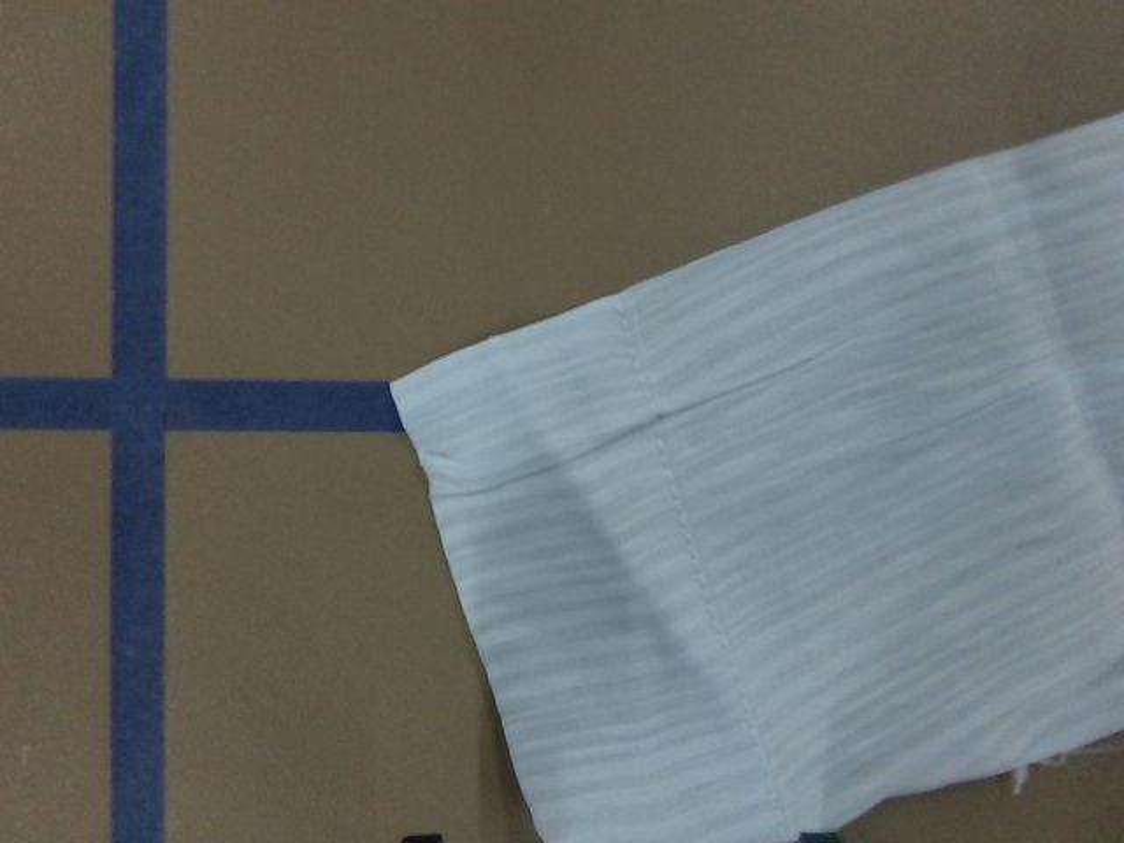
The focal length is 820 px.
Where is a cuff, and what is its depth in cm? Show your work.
Location: (562, 529)
Edges: (476, 640), (693, 571)
Apparent size = √((693 − 476)² + (640 − 571)²) = 228 px
Physical size ≈ 4.5 cm
Distance from the camera = focal length × physical size ÷ apparent size = 820 × 4.5 ÷ 228 = 16.2 cm
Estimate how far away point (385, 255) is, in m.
0.159
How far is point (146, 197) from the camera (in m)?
0.154
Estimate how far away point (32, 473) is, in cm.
15.3
